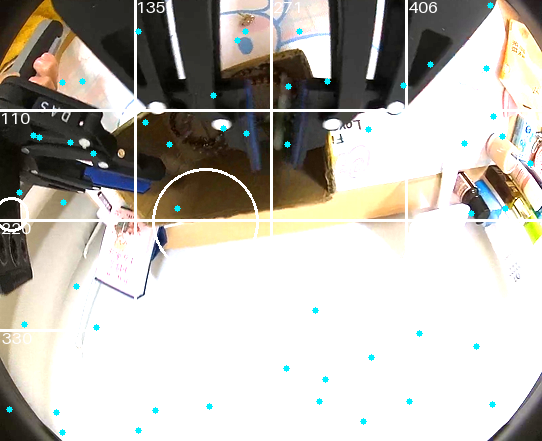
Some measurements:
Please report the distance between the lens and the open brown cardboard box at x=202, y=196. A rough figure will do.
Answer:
Its depth is about 180 millimetres.
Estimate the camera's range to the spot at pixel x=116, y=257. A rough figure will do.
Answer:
291 millimetres from the camera.
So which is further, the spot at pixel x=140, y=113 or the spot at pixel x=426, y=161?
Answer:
The spot at pixel x=426, y=161 is the farther one.
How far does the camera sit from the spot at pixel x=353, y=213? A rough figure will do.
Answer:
The depth is 309 millimetres.
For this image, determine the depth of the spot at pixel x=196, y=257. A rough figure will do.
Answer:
Close to 408 millimetres.
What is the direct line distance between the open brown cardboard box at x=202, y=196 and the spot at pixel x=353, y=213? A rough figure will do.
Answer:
Roughly 228 millimetres in a straight line.
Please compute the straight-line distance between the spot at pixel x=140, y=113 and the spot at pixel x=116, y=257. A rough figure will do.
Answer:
313 millimetres or so.
